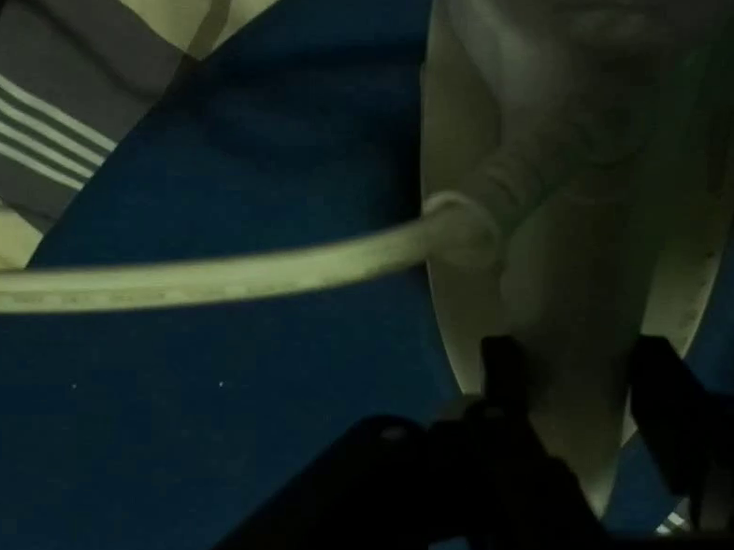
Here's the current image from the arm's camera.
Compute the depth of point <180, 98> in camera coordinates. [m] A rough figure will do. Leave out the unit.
0.30
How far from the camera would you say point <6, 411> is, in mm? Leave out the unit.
408
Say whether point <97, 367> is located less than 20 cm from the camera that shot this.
no
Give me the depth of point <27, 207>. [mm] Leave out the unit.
361
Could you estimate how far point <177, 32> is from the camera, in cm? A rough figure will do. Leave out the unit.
30
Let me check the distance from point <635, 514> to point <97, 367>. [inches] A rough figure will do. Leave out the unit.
11
